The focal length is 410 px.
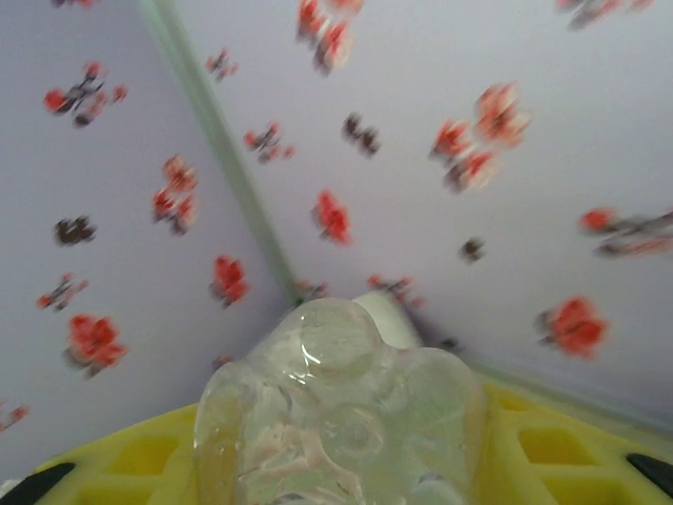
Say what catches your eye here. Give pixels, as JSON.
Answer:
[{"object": "clear bottle", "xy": [337, 390]}]

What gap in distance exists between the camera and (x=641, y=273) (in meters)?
0.463

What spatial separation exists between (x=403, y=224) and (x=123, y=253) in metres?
0.478

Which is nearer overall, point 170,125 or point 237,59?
point 237,59

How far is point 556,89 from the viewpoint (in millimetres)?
406

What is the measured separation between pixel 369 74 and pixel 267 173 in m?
0.327

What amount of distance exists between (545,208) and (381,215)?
0.254 m

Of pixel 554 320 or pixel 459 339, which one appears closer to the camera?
pixel 554 320

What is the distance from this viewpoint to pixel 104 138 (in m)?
0.650

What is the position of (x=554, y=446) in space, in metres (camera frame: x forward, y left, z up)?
(0.071, -0.038, -0.034)

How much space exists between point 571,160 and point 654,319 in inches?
8.86

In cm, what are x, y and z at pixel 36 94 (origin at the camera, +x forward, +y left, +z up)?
(57.6, 43.1, 22.6)

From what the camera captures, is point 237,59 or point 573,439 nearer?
point 573,439

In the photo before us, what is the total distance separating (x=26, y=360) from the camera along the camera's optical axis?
0.621 metres

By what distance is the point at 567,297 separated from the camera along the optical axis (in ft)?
1.782

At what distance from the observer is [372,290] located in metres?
0.810

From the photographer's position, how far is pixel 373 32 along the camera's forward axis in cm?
48.7

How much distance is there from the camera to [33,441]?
646 millimetres
